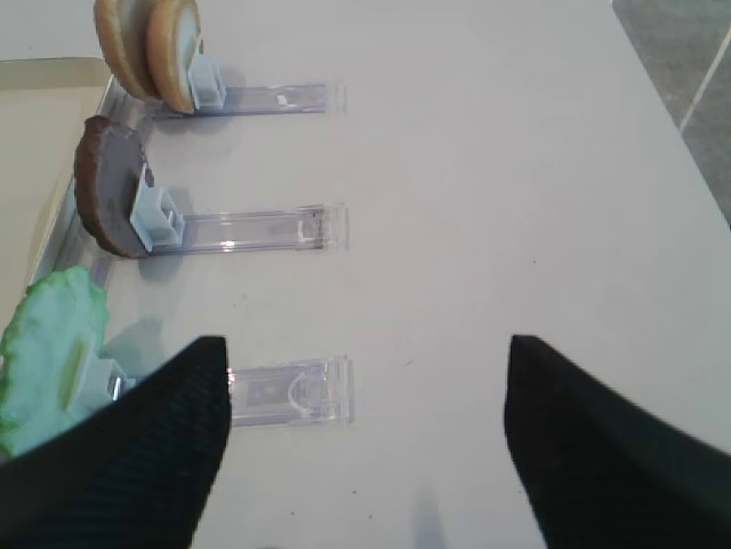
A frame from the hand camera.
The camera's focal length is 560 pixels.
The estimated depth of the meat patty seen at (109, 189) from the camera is 34.1 cm.
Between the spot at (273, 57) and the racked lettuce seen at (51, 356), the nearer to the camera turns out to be the racked lettuce seen at (51, 356).
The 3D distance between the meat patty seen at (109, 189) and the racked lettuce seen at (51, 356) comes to 11.3 cm.
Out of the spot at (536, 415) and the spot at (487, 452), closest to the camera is the spot at (536, 415).
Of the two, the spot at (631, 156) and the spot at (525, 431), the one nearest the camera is the spot at (525, 431).
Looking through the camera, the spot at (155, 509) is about 8.5 cm away.
